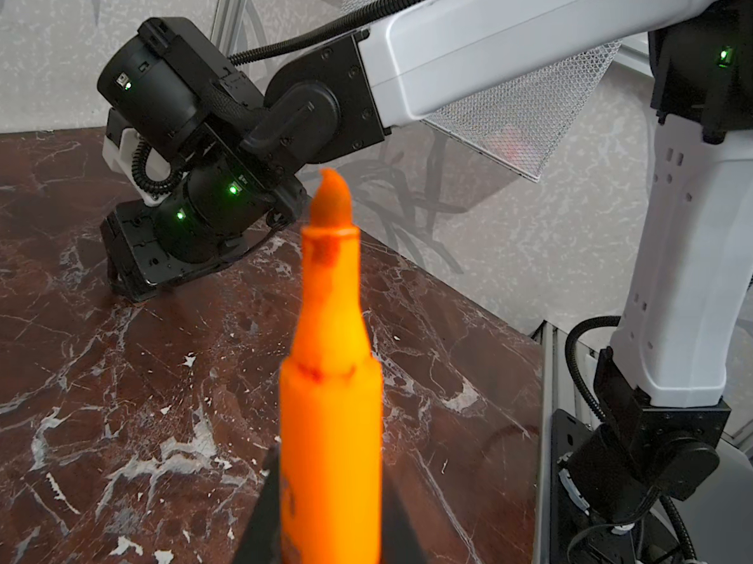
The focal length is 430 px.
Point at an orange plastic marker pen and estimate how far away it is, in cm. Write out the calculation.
Location: (332, 370)
Opposite edges: (280, 395), (381, 395)
Span in the image = 381 − 280 = 101 px
True span ≈ 1.4 cm
Distance from the camera = focal length × true span ÷ span in the image = 430 × 1.4 ÷ 101 = 6.0 cm
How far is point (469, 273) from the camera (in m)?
0.73
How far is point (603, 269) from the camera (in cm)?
64.3
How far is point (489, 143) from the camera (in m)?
0.56
